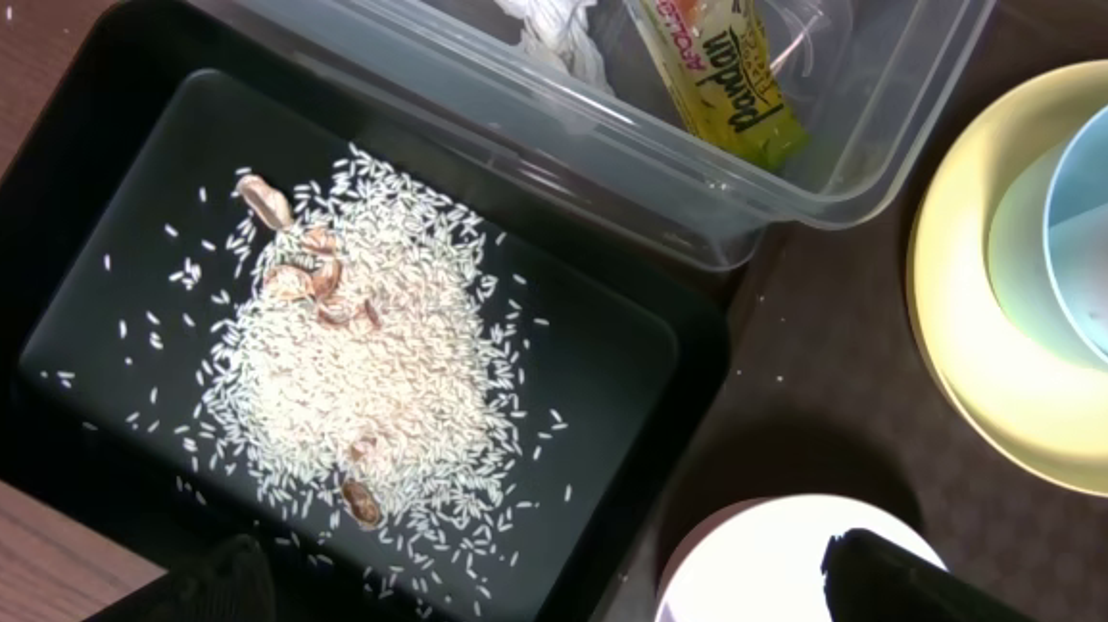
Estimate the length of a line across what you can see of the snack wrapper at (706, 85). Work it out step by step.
Physical span ≈ 4.0 cm
Opposite edges: (673, 98), (768, 62)
Apparent span = √((768 - 673)² + (98 - 62)²) = 102 px
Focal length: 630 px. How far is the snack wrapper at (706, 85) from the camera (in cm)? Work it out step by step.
Depth = focal length · physical span / apparent span = 630 · 4.0 / 102 = 24.7 cm
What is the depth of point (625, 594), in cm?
26.9
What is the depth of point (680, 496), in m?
0.271
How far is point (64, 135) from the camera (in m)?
0.238
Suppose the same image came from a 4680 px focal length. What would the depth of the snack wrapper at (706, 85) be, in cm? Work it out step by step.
Depth = focal length · physical span / apparent span = 4680 · 4.0 / 102 = 183.5 cm
